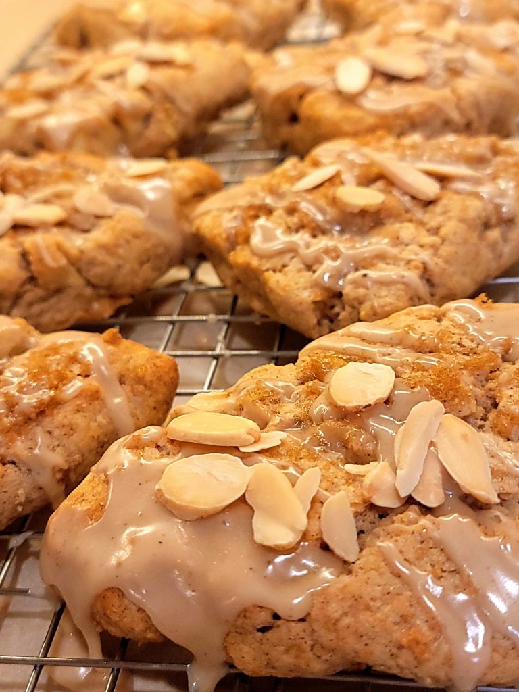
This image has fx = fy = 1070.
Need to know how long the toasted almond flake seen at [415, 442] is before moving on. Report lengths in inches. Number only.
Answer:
0.7
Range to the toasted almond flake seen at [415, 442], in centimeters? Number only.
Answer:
19.1
